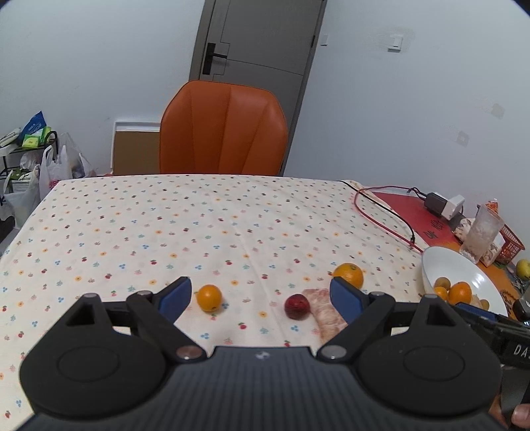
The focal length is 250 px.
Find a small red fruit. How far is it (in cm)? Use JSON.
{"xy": [297, 307], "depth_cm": 23.6}
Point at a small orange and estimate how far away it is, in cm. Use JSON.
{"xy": [460, 290], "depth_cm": 26.3}
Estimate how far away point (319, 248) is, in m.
0.354
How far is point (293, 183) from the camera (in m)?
0.534
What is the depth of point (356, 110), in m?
1.268
